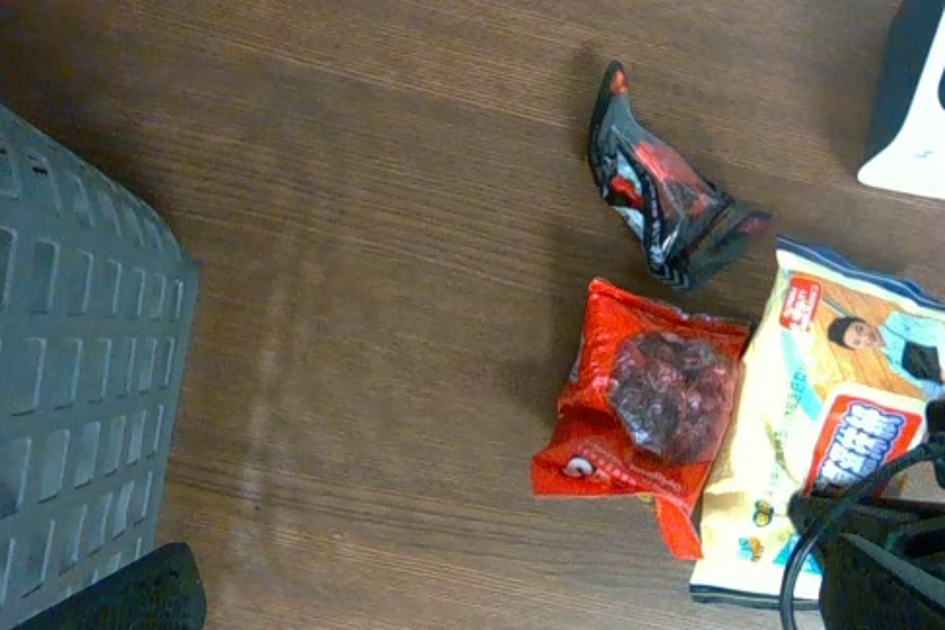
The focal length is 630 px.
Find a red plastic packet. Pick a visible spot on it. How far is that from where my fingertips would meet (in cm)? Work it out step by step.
Where the fingertips would meet: pixel (510, 574), depth ≈ 9.5 cm
Red plastic packet: pixel (646, 397), depth ≈ 35.5 cm
Forward = object depth − fingertip depth = 35.5 − 9.5 = 26.0 cm
Right of the fingertips ≈ 7.4 cm
Down from the fingertips ≈ -0.8 cm
Straight-line distance = √(forward² + right² + down²) = √(26.0² + 7.4² + (-0.8)²) = 27.0 cm
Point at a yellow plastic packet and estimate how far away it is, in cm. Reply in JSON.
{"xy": [862, 349], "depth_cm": 33.4}
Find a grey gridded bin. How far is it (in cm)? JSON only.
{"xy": [45, 271], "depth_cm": 22.3}
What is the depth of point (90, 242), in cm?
24.8
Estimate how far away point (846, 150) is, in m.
0.399
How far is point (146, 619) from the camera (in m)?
0.081
